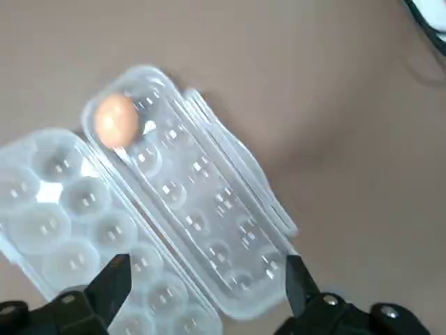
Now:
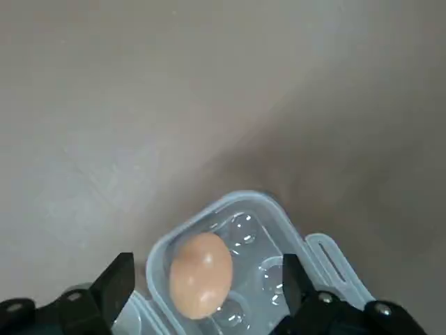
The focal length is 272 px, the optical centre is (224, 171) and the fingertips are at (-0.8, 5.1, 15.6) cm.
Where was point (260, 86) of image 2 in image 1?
out of view
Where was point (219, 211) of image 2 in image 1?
[128, 82]
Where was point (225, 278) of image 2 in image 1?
[131, 123]
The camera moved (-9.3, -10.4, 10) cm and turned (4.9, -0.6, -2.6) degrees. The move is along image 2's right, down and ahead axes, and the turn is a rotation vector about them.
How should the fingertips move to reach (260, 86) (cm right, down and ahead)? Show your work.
In image 1: out of view, so can't triangulate
Depth by eye: about 20.7 cm
Right of the camera = (x - centre x) * depth / focal length = (260 - 224) * 20.7 / 272 = 2.7 cm
Down from the camera = (y - centre y) * depth / focal length = (86 - 171) * 20.7 / 272 = -6.5 cm
Offset = (right, down, depth) - fingertips = (2.7, -6.5, 20.7) - (-0.8, 5.1, 15.6) = (3.5, -11.6, 5.1) cm
Would the fingertips close on that exact spot? no
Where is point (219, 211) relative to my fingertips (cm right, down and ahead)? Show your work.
In image 1: (128, 82)
Lens distortion: small
Corrected for the turn = (128, 82) rotated by (-4.9, 0.6, 2.6) degrees = (137, 103)
Disparity in y = 103 - 211 = -108 px
Pixels from centre = 103 - 171 = -68 px
Depth = (focal length * move down - pixels from centre * move ahead) / disparity = (272 * (-10.4) - (-68) * 10) / (-108) = (-2828.8 - (-680)) / (-108) = -2148.8 / (-108) = 19.9 cm
Right of the camera = (x - centre x) * depth / focal length = (219 - 224) * 19.9 / 272 = -0.4 cm
Down from the camera = (y - centre y) * depth / focal length = (211 - 171) * 19.9 / 272 = 2.9 cm
Offset = (right, down, depth) - fingertips = (-0.4, 2.9, 19.9) - (-0.8, 5.1, 15.6) = (0.4, -2.2, 4.3) cm
Would the fingertips close on that exact spot? no
